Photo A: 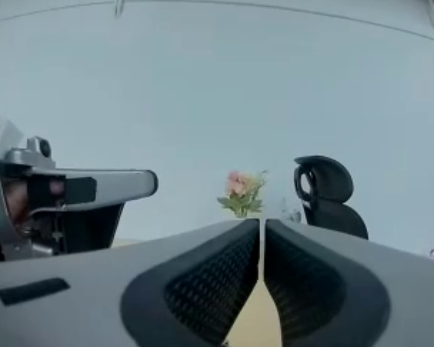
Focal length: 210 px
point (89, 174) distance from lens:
6.5 in
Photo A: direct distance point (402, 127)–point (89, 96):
74.7 in
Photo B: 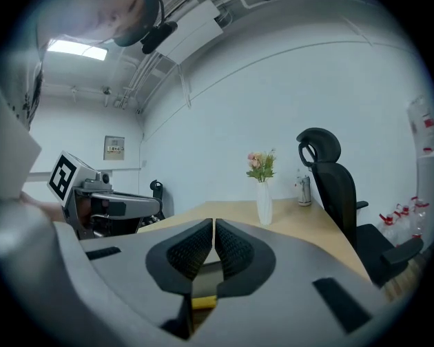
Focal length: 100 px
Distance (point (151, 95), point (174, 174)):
77.6 in
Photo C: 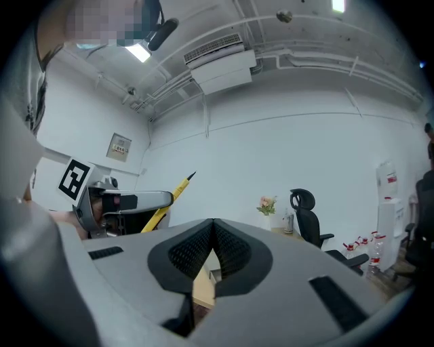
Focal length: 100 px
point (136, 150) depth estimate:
81.3 in
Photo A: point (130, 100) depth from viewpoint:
43.2 in
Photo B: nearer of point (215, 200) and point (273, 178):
point (273, 178)
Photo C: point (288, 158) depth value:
41.2 in
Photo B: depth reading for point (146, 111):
81.5 in
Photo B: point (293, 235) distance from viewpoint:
12.3 in
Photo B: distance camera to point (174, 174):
59.7 in
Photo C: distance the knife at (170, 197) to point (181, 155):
67.6 in
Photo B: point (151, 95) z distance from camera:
69.7 in
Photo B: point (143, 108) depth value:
81.6 in
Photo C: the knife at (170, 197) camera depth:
6.3 in
